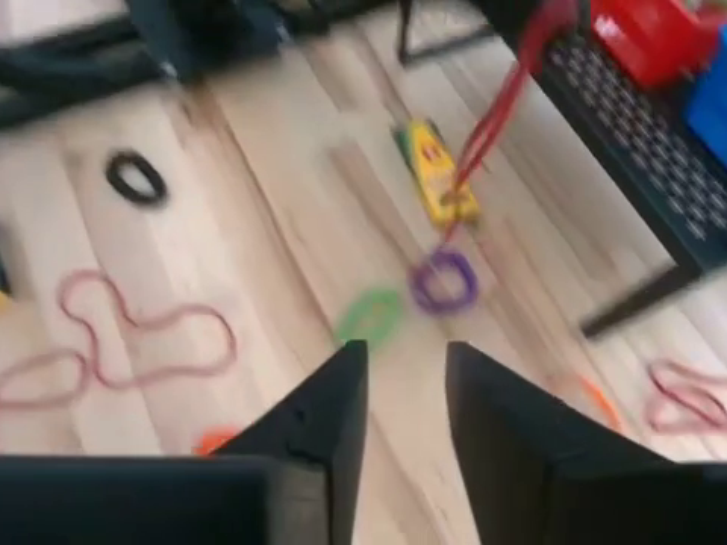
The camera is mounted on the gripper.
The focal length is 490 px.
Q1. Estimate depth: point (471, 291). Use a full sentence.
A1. Seen from the camera, point (471, 291) lies at a depth of 14.9 inches.

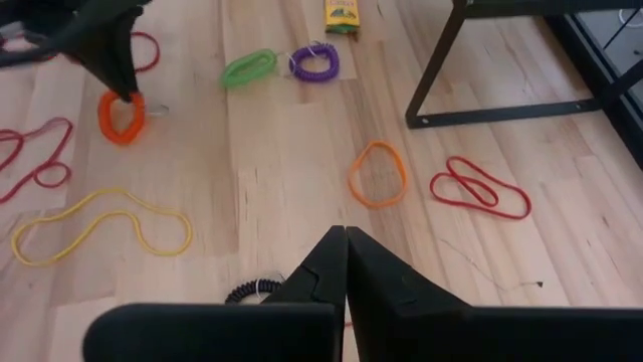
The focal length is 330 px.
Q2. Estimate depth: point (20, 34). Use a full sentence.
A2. Seen from the camera, point (20, 34) lies at a depth of 8.4 inches.

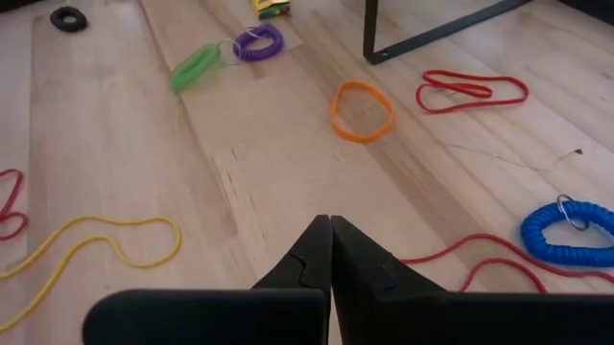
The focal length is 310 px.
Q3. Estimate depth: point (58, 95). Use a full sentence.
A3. Seen from the camera, point (58, 95) lies at a depth of 12.3 inches.

